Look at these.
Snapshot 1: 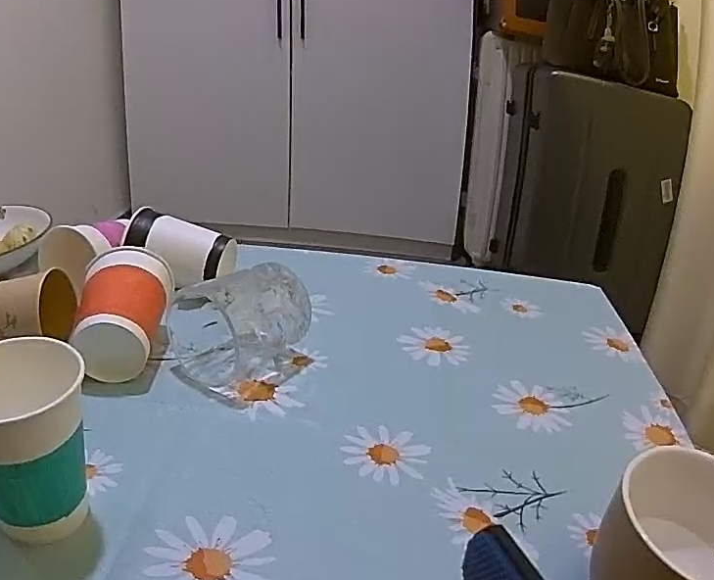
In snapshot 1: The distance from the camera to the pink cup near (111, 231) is 52.1 centimetres.
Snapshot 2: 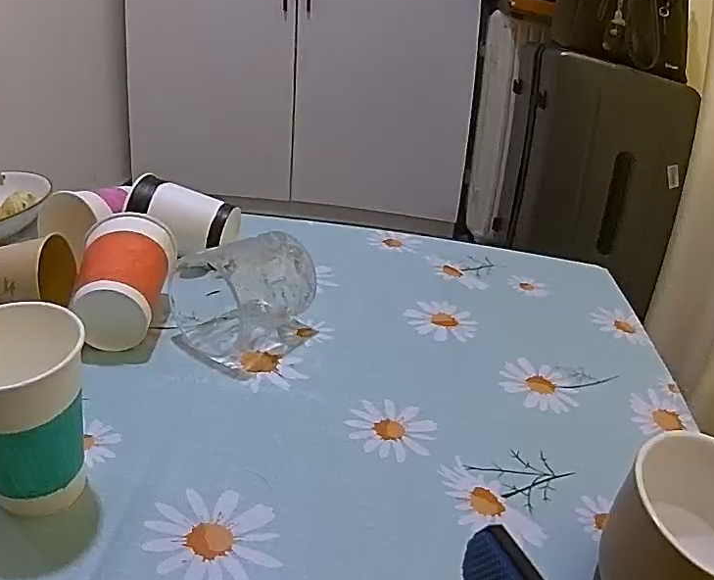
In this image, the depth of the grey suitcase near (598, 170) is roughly 120.0 centimetres.
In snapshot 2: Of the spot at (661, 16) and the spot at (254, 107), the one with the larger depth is the spot at (254, 107).
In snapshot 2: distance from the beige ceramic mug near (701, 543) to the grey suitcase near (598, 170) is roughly 105.2 centimetres
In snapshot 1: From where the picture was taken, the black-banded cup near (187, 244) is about 52.0 centimetres away.
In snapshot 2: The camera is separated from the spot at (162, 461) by 30.9 centimetres.
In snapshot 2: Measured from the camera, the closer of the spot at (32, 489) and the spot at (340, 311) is the spot at (32, 489).
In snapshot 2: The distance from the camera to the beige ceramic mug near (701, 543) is 27.7 centimetres.
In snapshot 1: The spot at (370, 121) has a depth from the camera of 170.6 centimetres.
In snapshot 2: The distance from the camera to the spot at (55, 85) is 131.5 centimetres.
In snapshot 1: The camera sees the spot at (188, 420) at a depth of 37.7 centimetres.
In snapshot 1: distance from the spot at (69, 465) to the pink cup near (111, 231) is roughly 31.2 centimetres
